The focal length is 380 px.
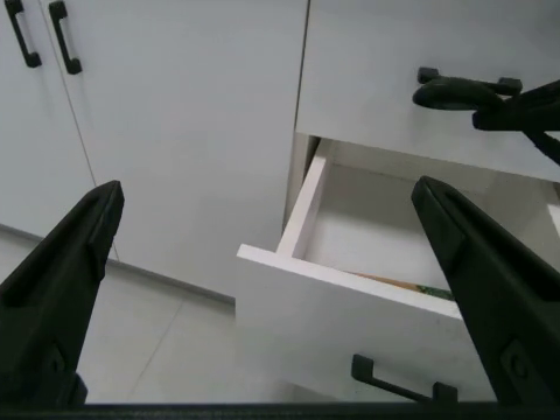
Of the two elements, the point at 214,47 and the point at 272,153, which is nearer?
the point at 214,47

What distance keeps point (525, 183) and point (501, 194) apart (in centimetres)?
7.9

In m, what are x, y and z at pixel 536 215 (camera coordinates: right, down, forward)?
(0.333, 0.007, 0.536)

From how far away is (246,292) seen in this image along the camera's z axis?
1.280 ft

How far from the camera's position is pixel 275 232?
2.127ft

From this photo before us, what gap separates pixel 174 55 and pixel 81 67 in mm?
159

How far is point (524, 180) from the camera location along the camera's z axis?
1.938 feet

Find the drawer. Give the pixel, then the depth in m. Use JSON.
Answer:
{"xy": [298, 228], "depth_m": 0.453}

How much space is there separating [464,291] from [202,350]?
2.491 ft

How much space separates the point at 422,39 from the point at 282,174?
0.247 meters

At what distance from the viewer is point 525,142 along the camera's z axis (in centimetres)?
47.0

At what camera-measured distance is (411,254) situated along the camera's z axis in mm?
617

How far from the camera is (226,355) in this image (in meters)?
0.785

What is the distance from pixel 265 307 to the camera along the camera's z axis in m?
0.396

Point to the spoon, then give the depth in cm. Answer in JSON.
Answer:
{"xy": [461, 95], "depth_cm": 32.3}

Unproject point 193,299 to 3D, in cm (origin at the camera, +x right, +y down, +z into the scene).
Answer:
(-20.4, 20.5, 86.4)

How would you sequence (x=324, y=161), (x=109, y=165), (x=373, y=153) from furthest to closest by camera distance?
(x=373, y=153) > (x=109, y=165) > (x=324, y=161)

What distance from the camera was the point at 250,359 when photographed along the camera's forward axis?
1.529ft

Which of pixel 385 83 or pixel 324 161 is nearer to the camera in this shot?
pixel 385 83
